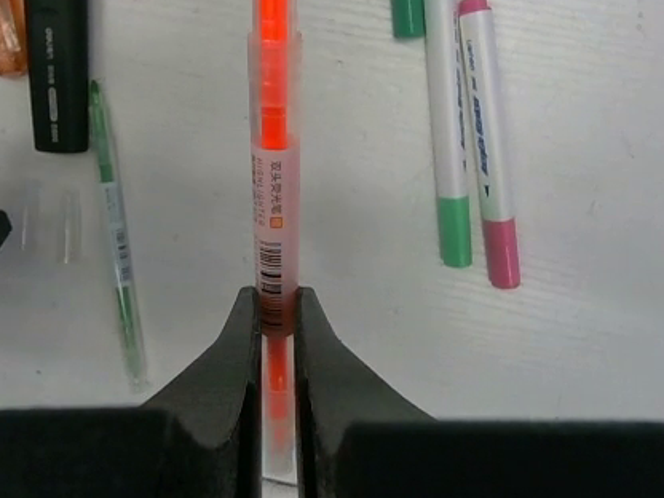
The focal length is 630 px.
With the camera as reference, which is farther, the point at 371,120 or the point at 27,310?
the point at 27,310

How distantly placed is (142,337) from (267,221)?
18.6 centimetres

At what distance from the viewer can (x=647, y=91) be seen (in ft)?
0.860

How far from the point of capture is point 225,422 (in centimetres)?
7.7

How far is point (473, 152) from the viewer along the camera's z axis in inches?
10.46

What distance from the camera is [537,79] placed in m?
0.262

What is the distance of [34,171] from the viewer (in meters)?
0.277

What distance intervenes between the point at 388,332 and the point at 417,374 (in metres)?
0.024

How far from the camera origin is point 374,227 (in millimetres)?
278

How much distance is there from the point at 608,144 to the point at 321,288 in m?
0.136

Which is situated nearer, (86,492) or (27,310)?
(86,492)

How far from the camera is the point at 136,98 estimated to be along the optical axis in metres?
0.268

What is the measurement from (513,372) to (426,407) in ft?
0.137

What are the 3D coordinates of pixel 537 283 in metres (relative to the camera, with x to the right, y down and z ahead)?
(0.089, 0.015, 0.281)

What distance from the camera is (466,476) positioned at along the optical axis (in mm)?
34

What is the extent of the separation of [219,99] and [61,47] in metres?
0.069

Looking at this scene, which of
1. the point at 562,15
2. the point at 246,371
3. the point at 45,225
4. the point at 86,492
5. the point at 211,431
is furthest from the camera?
the point at 45,225

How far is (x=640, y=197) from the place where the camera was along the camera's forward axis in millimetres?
272

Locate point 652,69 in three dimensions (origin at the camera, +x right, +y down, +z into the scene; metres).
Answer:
(0.130, -0.073, 0.260)

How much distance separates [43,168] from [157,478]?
273 millimetres

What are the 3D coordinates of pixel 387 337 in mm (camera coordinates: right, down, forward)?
(24, 40, 289)

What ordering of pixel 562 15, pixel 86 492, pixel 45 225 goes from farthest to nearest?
pixel 45 225 > pixel 562 15 > pixel 86 492

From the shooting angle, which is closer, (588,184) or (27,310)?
(588,184)
